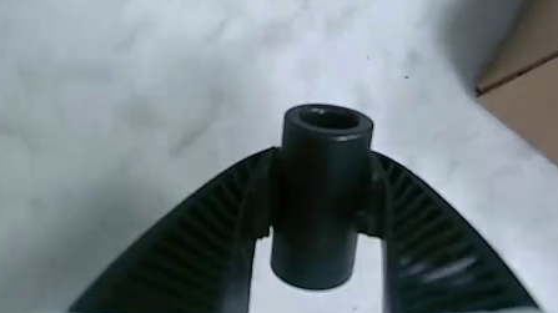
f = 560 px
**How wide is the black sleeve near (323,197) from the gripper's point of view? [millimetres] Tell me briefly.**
It's about 21mm across.

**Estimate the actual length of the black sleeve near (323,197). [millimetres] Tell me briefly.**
It measures roughly 40mm.

